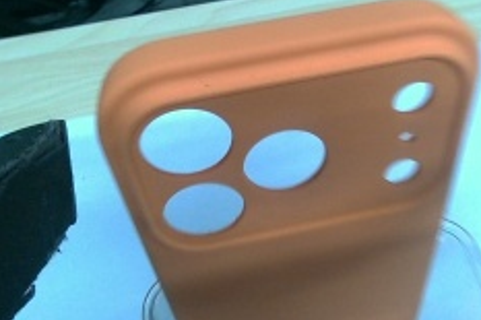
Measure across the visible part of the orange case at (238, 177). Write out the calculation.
Actual span: about 7.2 cm
Edges: (116, 177), (449, 177)
Apparent span = 449 - 116 = 333 px
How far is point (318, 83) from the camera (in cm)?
7.9
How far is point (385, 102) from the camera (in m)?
0.085
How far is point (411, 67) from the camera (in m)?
0.081
